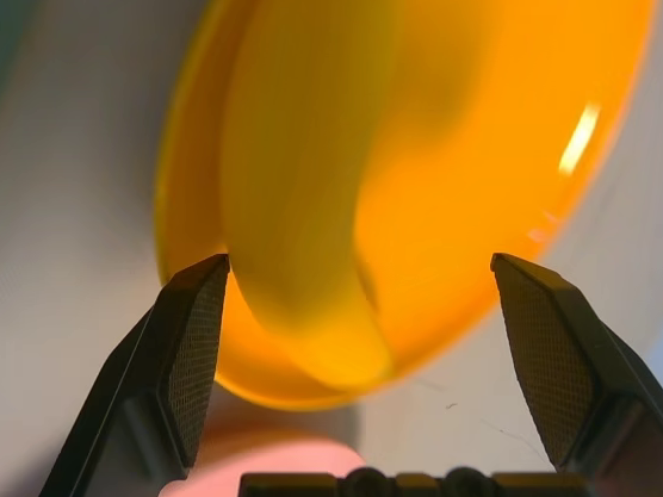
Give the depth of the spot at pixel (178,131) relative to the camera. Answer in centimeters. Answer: about 11.4 cm
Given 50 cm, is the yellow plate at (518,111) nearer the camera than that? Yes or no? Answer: yes
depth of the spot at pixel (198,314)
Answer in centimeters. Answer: about 9.9 cm
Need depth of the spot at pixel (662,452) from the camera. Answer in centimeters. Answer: about 7.2 cm
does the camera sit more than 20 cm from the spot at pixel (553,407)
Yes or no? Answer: no
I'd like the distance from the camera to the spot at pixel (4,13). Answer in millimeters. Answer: about 88 mm
